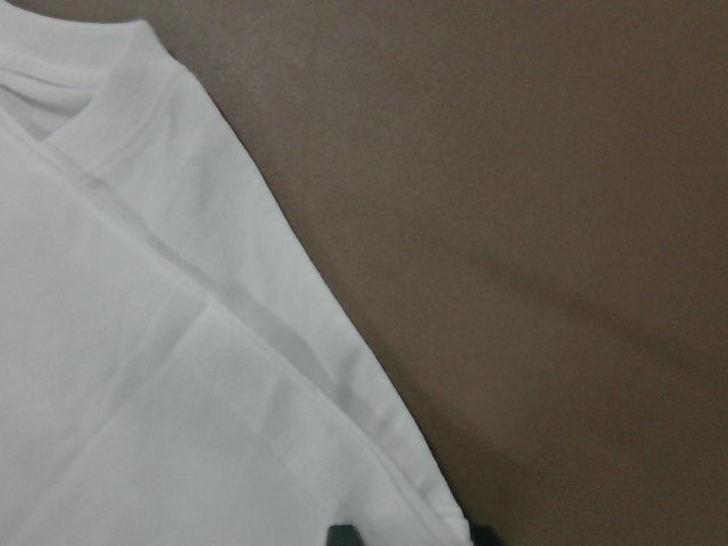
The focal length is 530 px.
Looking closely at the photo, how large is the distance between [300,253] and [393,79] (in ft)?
0.221

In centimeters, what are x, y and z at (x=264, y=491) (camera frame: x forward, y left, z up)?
(16.2, 3.1, -6.8)

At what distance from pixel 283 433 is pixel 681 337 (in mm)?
119

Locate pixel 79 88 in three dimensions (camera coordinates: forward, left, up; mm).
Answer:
(201, 110, 70)

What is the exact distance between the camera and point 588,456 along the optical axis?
0.147m

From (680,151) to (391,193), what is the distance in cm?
8.7

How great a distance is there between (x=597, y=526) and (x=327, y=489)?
76 mm

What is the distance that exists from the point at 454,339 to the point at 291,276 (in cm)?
5.6

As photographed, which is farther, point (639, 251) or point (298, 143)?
point (298, 143)

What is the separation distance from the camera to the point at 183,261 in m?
0.181

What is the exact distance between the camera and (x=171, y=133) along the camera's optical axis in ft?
0.623

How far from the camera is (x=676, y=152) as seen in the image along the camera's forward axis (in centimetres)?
15.7

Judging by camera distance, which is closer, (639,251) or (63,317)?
(639,251)

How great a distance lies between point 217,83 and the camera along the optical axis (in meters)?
0.192

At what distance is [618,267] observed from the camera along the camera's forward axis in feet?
0.507

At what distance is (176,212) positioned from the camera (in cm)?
18.5

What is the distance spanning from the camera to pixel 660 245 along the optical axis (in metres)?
0.153

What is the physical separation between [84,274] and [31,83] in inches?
3.32

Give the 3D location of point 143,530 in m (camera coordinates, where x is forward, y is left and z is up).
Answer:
(0.168, 0.071, -0.083)

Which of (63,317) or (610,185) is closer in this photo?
(610,185)

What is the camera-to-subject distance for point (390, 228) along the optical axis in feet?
0.559
